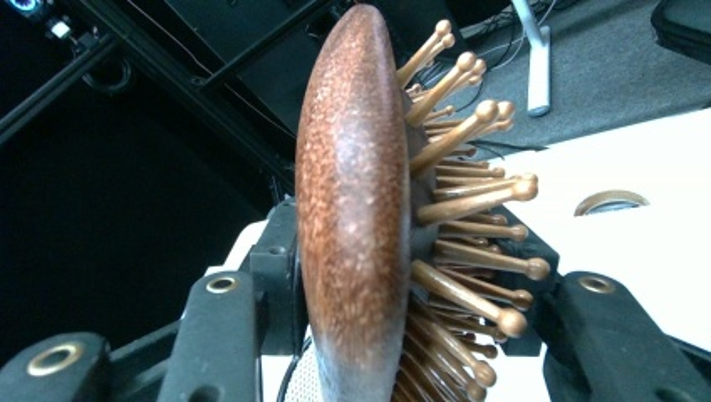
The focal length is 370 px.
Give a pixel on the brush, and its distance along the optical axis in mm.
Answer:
[356, 208], 56 mm

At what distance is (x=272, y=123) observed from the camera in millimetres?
1486

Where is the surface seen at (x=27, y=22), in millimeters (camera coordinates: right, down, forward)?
(-938, -511, 1042)

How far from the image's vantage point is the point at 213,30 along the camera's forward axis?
4.323 ft

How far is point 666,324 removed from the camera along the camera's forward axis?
19.6cm

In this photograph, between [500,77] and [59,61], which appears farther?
[500,77]

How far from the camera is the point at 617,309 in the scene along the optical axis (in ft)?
0.21

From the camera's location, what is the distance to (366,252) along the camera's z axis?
0.179 ft

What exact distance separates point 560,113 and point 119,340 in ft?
5.15

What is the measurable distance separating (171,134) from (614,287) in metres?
1.51

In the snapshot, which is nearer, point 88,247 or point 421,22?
point 88,247

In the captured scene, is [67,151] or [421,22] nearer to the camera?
[67,151]

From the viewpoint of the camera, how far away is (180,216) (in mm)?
1348

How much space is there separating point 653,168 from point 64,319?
51.95 inches

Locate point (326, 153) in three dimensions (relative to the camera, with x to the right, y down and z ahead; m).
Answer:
(-0.005, -0.008, 0.061)

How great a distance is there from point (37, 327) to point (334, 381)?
49.80 inches

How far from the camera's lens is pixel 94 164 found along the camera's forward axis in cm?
112.7

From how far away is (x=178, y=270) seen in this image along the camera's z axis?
4.298ft
